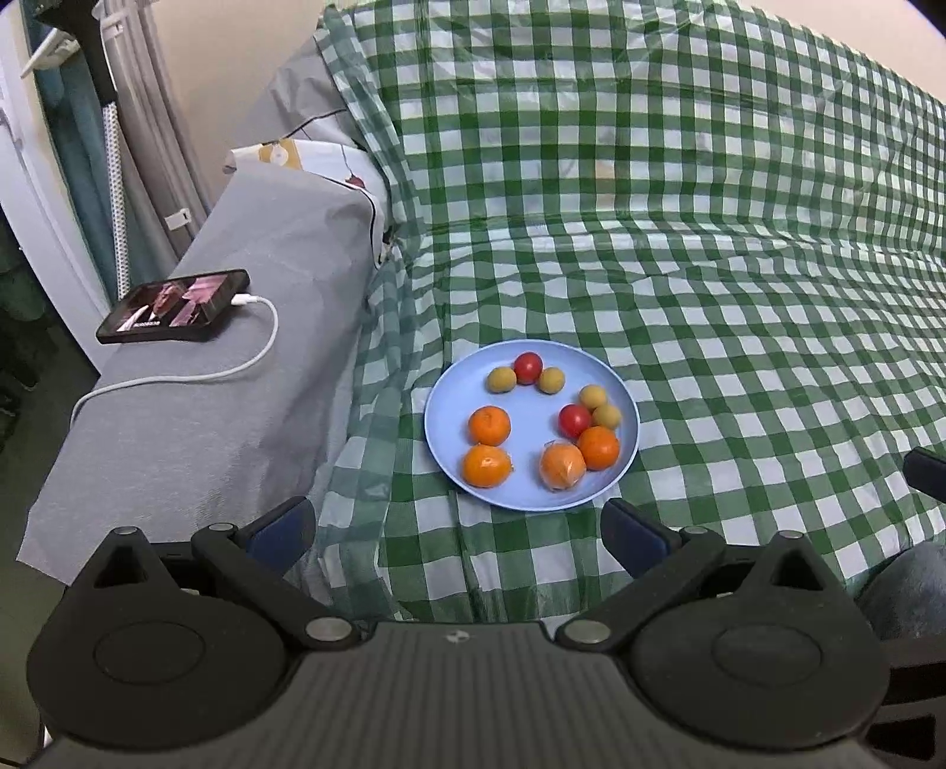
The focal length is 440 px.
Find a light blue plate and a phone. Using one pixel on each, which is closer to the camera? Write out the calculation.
Light blue plate: at (458, 393), depth: about 42.3 cm
Phone: at (175, 308), depth: about 29.8 cm
Depths: 29.8 < 42.3
Closer to the camera: phone
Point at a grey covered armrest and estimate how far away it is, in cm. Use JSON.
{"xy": [169, 460], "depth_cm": 23.1}
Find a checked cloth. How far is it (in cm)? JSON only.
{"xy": [701, 196], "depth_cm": 61.1}
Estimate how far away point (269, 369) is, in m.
0.308
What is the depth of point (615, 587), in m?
0.295
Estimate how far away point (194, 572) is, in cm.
7.8
